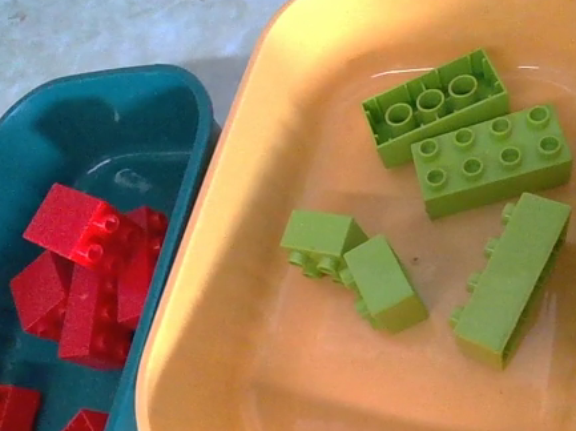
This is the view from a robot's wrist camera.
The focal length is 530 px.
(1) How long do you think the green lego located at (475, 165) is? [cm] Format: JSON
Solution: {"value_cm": 6.2}
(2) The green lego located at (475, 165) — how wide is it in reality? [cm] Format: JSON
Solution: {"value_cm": 3.5}
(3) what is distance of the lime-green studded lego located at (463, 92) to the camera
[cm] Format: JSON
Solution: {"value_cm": 25.1}
